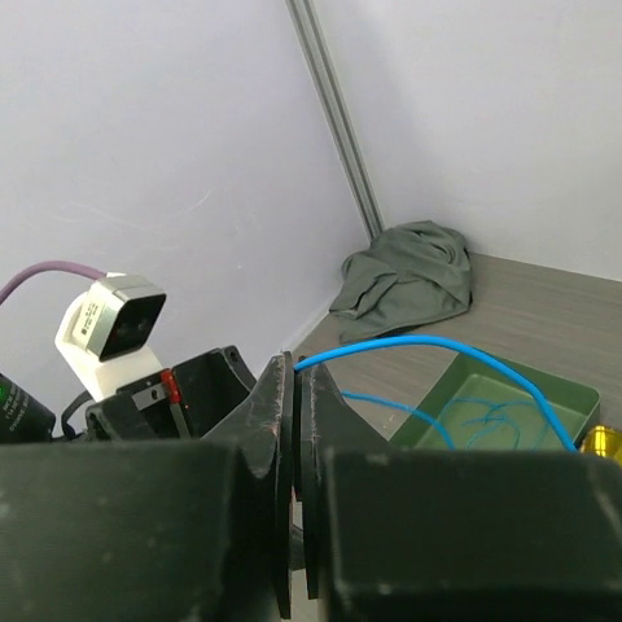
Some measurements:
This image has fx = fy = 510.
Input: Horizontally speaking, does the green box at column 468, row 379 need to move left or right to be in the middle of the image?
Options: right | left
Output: left
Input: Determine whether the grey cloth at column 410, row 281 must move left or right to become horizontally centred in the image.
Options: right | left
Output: left
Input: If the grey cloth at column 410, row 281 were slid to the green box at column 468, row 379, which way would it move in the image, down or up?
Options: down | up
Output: down
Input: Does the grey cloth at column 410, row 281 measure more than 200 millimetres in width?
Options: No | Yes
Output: Yes
